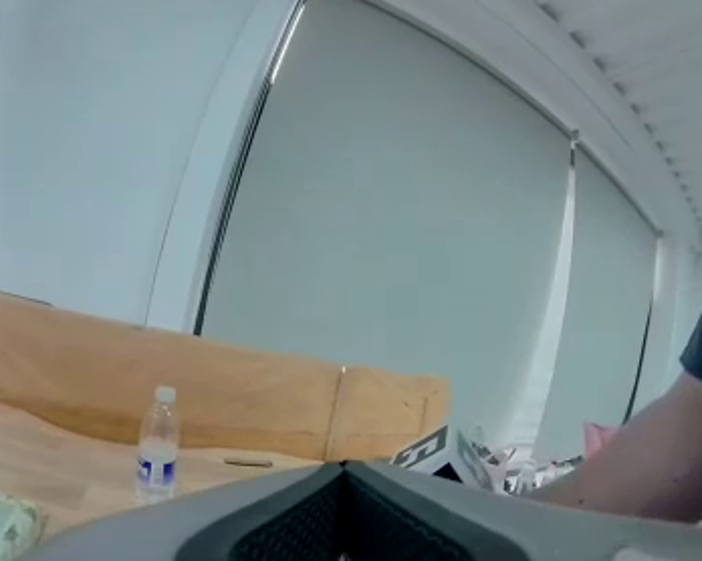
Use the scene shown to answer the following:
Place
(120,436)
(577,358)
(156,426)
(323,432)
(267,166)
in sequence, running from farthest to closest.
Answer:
1. (577,358)
2. (267,166)
3. (323,432)
4. (120,436)
5. (156,426)

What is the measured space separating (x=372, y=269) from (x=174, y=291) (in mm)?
730

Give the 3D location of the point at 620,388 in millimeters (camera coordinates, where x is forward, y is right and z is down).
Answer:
(1964, 2281, 852)

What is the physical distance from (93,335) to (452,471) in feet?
2.67

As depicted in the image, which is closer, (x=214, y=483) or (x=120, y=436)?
(x=214, y=483)

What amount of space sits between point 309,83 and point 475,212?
36.49 inches

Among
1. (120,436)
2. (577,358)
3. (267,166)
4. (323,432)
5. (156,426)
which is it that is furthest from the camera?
(577,358)

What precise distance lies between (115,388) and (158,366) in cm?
12.4

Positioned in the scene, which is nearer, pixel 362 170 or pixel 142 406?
pixel 142 406

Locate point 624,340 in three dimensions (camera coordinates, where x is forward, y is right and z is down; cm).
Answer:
(196.7, 224.3, 43.1)

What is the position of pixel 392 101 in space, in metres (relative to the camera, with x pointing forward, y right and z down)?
(1.263, 0.180, -0.794)

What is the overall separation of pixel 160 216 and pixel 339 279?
654 millimetres

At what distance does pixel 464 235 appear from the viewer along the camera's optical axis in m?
1.37

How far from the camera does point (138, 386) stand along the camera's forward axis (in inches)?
24.74

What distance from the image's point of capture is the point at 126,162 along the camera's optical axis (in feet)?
2.26

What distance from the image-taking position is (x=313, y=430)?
78.9 cm

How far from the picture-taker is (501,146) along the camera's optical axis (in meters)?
1.47

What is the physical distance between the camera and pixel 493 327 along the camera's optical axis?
1.43 m

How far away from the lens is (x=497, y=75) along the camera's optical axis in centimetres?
147.4

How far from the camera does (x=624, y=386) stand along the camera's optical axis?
6.560ft

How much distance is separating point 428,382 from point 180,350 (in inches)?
29.90

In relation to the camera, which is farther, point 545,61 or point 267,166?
point 545,61

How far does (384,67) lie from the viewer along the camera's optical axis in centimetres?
125.5
